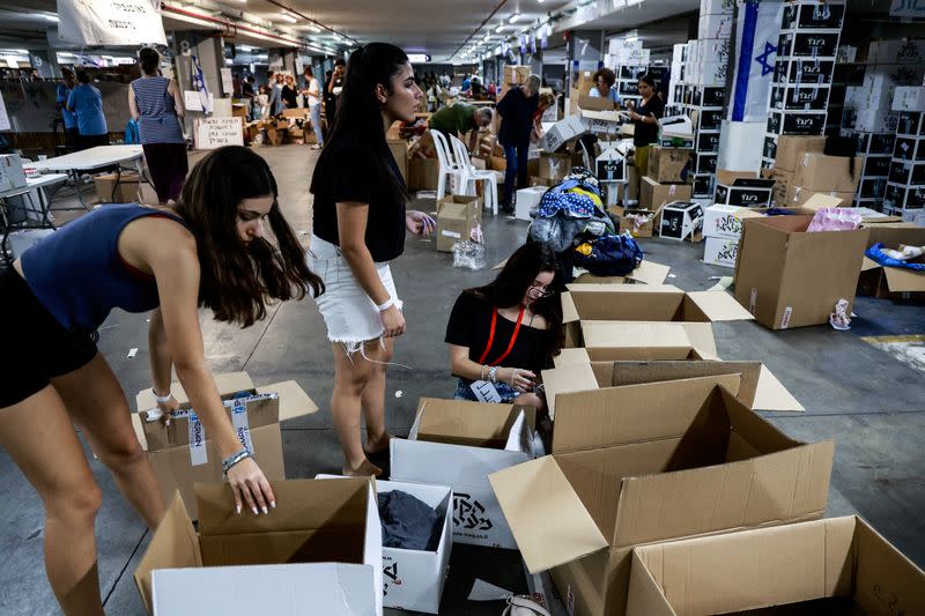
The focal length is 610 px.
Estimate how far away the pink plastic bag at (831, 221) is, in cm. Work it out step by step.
Endpoints: (809, 222), (862, 219)
True span ≈ 31.1 cm
Span in pixels = √((862 − 809)² + (222 − 219)²) = 53 px
Depth = focal length × true span / span in pixels = 610 × 31.1 / 53 = 357.9 cm
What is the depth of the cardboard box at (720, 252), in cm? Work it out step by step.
Endpoints: (703, 250), (737, 254)
True span ≈ 27.2 cm
Span in pixels = √((737 − 703)² + (254 − 250)²) = 34 px
Depth = focal length × true span / span in pixels = 610 × 27.2 / 34 = 488.0 cm
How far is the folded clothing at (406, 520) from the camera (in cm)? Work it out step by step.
Endpoints: (380, 520), (444, 520)
True span ≈ 17.3 cm
Span in pixels = 444 − 380 = 64 px
Depth = focal length × true span / span in pixels = 610 × 17.3 / 64 = 164.9 cm
